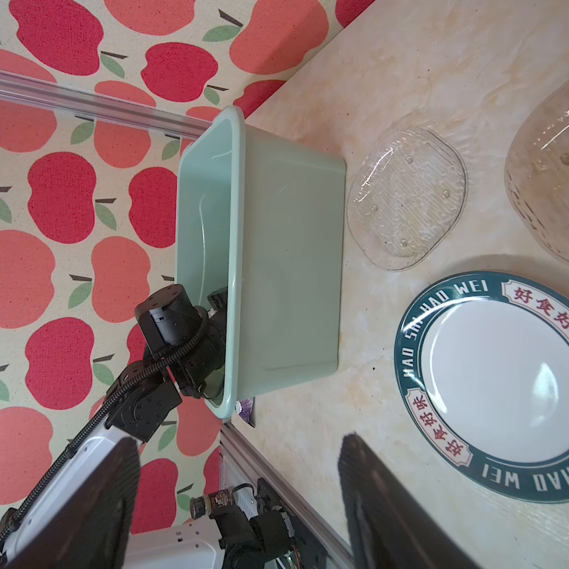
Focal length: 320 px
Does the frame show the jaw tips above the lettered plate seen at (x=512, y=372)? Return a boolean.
False.

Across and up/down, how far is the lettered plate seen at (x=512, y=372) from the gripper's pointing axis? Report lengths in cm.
Right by 24.5 centimetres, down by 11.4 centimetres.

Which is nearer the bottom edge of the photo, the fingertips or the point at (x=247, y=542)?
The point at (x=247, y=542).

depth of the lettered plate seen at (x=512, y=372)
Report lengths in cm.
28.1 centimetres.

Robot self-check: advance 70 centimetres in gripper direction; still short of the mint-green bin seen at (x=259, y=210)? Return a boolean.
False

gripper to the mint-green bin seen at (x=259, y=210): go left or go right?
Right.

